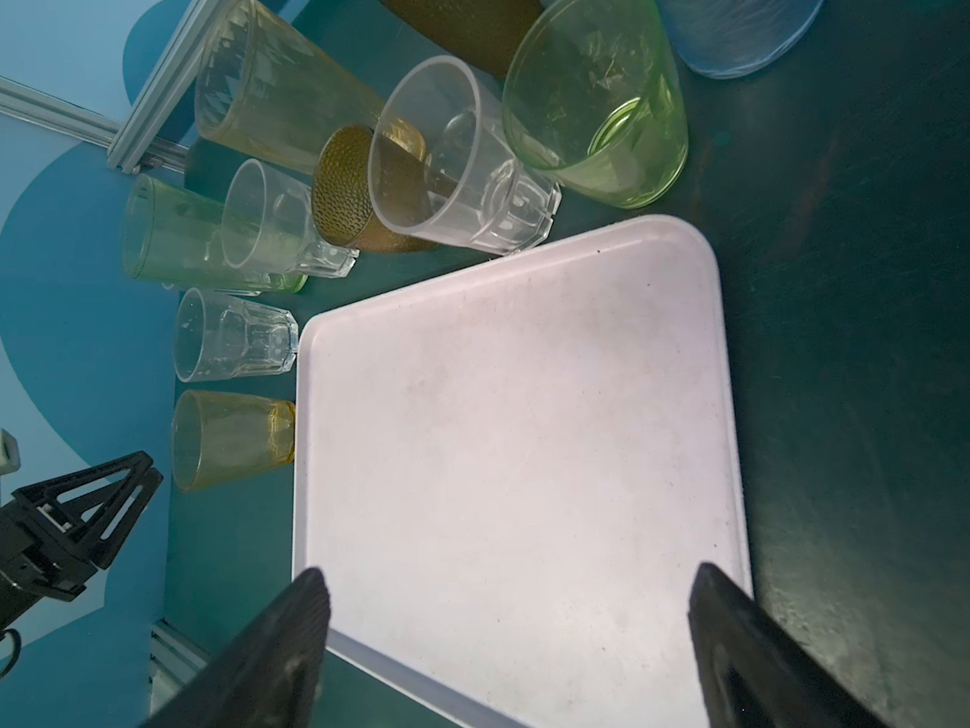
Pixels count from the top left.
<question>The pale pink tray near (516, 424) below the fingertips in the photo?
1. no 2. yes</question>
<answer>1. no</answer>
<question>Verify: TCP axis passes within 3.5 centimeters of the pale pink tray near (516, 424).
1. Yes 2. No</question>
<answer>2. No</answer>
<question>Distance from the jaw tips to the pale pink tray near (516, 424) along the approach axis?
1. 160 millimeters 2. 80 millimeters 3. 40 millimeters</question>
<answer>1. 160 millimeters</answer>
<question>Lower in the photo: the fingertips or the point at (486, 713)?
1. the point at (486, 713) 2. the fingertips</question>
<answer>1. the point at (486, 713)</answer>
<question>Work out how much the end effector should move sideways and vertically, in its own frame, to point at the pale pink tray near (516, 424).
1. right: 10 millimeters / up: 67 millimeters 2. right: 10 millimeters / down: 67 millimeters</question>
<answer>2. right: 10 millimeters / down: 67 millimeters</answer>
